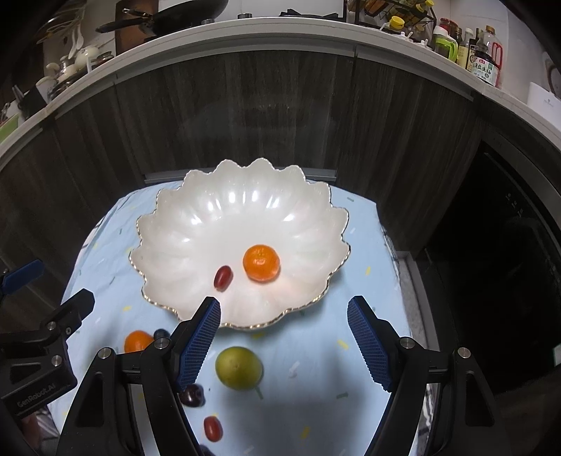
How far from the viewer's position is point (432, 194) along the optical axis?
1.888 feet

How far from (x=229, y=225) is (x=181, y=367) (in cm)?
28.9

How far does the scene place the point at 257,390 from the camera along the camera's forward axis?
0.192 metres

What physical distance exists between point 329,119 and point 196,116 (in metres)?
0.316

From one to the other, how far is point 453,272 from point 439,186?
0.923 ft

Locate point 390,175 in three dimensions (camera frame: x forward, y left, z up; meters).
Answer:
(0.544, -0.306, 0.190)

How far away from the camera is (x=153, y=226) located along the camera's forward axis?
0.898 feet

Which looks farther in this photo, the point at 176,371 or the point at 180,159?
the point at 180,159

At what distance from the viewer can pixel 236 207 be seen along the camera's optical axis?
356 mm

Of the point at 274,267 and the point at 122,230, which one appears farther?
the point at 122,230

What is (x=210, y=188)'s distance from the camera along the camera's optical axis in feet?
1.131

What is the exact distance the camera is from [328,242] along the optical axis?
27.6 centimetres

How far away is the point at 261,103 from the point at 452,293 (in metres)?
0.782

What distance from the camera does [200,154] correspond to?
0.514 metres

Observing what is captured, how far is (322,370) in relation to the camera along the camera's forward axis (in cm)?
20.5

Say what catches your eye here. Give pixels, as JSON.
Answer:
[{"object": "dark fruit", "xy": [207, 450]}]

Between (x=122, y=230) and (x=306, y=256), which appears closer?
(x=306, y=256)

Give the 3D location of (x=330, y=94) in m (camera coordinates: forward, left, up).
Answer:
(0.391, -0.104, 0.325)
